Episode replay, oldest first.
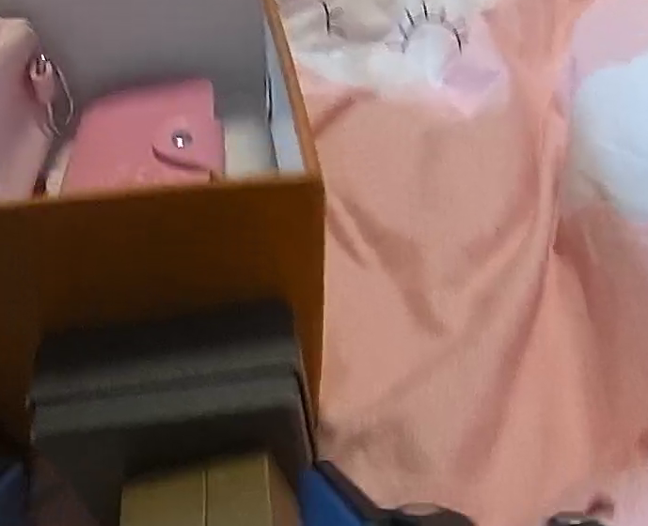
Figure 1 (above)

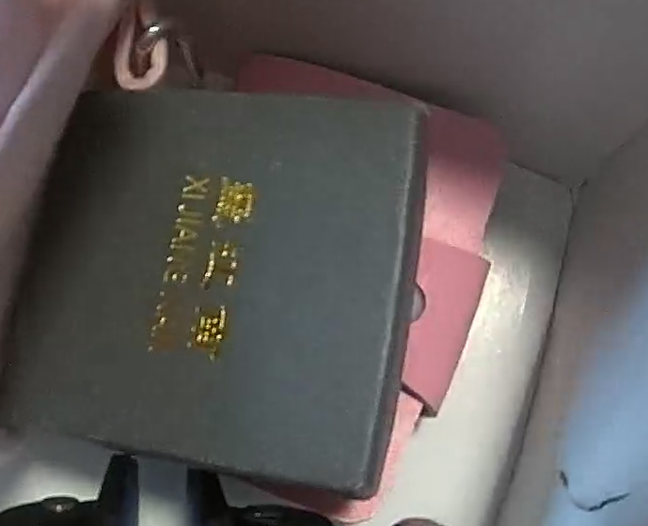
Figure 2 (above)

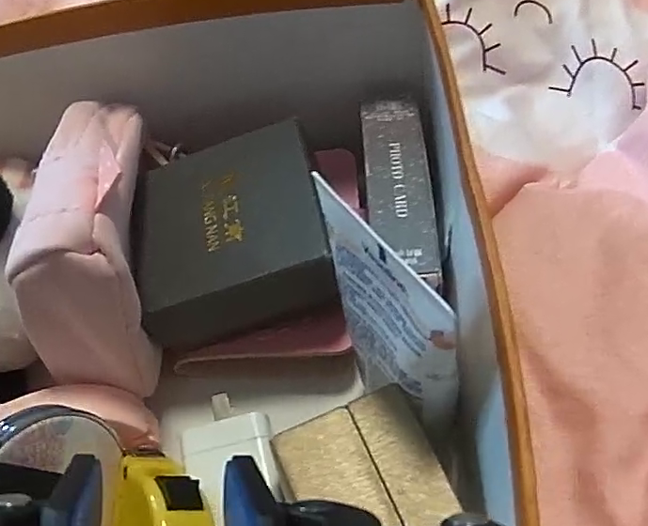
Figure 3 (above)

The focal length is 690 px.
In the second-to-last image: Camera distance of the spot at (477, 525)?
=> 180 mm
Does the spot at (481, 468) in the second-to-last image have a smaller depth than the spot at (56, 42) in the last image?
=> yes
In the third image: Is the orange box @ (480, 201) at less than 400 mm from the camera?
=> yes
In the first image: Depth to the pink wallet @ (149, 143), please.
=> 329 mm
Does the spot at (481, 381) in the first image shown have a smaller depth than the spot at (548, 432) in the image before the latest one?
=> no
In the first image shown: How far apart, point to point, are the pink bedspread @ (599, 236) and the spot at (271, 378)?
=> 169 mm
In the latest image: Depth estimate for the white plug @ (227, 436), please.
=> 239 mm
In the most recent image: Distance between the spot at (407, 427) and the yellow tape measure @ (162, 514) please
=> 80 mm
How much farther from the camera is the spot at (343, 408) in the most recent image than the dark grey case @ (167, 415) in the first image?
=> 40 mm
